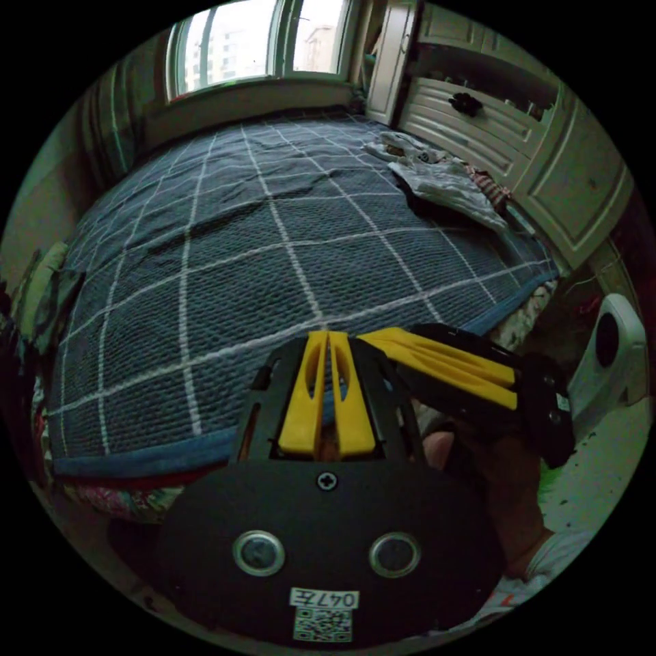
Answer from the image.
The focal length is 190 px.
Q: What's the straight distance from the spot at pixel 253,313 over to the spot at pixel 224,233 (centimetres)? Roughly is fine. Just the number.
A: 24
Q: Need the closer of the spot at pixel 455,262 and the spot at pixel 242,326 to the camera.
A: spot at pixel 242,326
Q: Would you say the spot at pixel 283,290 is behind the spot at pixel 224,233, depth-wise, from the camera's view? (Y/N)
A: N
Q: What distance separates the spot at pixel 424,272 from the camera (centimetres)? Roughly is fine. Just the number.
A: 37
